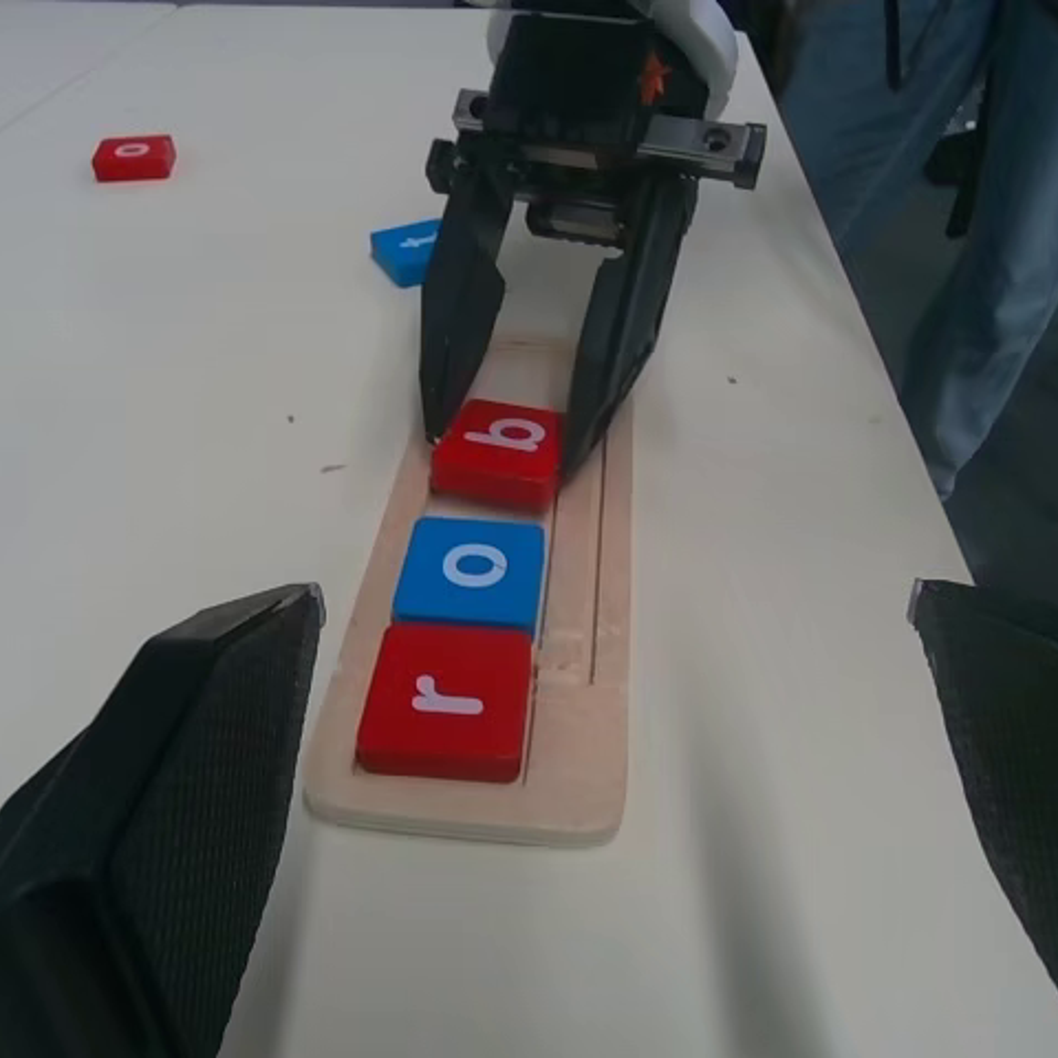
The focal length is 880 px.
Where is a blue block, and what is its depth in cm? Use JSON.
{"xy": [472, 571], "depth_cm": 19.2}
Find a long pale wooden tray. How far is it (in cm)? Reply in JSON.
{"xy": [565, 799], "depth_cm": 16.2}
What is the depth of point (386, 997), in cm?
14.1
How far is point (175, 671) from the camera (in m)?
0.07
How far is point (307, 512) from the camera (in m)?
0.23
